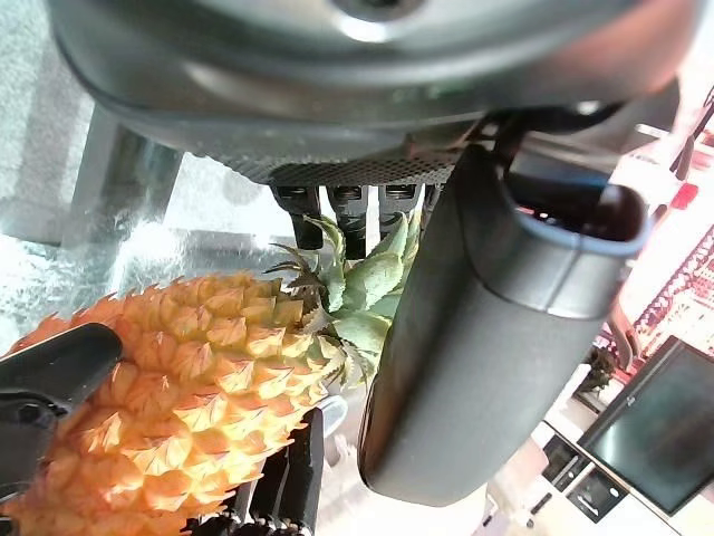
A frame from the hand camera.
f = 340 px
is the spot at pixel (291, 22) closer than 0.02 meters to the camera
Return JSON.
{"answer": false}

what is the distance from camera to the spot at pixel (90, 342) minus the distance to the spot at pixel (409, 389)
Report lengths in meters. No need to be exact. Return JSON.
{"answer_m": 0.05}

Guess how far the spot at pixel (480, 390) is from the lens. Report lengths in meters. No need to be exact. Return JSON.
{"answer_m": 0.06}

